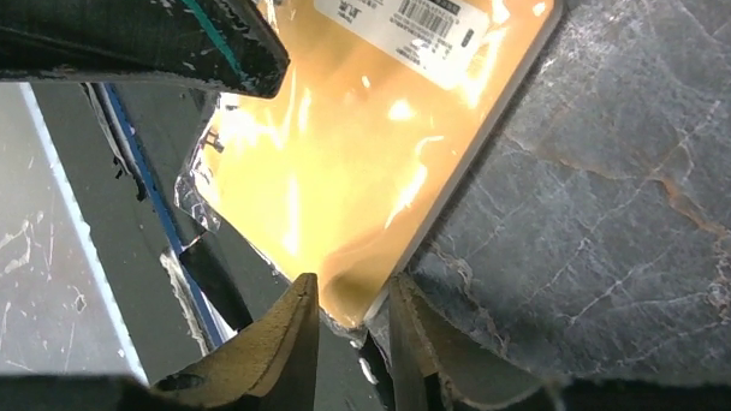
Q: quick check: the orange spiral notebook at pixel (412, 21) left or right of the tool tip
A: Right
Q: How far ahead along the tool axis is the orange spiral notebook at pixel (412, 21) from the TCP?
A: 4.2 centimeters
